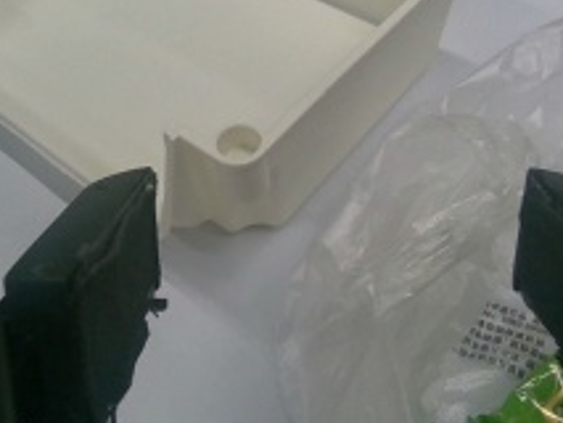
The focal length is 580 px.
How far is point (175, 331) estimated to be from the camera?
0.820 ft

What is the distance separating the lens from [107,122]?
1.034ft

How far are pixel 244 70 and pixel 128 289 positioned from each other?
0.265 meters

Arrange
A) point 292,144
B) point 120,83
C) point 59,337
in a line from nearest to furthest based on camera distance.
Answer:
1. point 59,337
2. point 292,144
3. point 120,83

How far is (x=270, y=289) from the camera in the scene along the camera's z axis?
0.258 meters

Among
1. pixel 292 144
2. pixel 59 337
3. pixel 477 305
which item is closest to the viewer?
pixel 59 337

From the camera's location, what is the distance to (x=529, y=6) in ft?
1.154

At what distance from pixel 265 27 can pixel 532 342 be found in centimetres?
23.2

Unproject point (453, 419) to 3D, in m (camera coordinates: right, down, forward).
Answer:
(0.064, 0.077, 0.219)

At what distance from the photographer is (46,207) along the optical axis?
0.288m

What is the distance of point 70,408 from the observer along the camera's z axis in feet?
0.235

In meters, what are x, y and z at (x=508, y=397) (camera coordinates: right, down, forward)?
(0.080, 0.065, 0.204)

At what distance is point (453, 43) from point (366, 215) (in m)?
0.154

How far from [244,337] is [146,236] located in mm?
163

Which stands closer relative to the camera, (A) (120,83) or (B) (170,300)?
(B) (170,300)

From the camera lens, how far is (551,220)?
87 millimetres

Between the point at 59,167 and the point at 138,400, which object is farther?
the point at 59,167

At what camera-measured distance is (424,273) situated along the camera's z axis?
0.244 meters

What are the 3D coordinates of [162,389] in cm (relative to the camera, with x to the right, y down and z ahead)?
(-4.8, 7.2, 23.8)

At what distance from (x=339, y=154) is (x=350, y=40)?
0.100 m

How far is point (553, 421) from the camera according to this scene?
0.199m

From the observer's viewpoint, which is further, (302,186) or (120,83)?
(120,83)

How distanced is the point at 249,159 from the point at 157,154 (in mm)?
123
